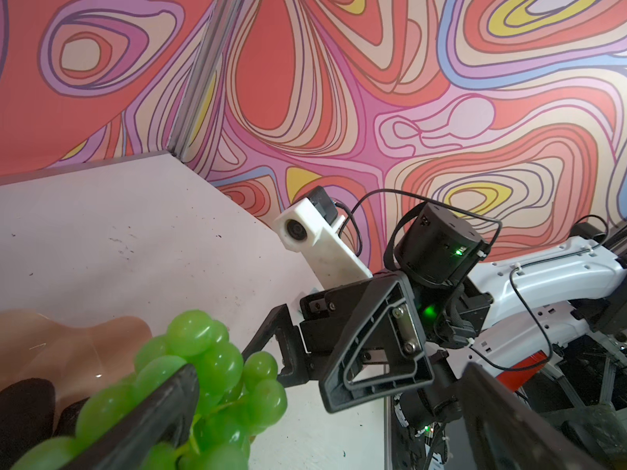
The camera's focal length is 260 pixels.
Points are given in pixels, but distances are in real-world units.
distance from the spot at column 235, row 301 to the spot at column 449, row 174:
546 mm
depth difference (the spot at column 479, row 340 farther than the spot at column 246, row 442):
299 mm
deeper object, the spot at column 449, row 174 vs the spot at column 235, row 301:
the spot at column 449, row 174
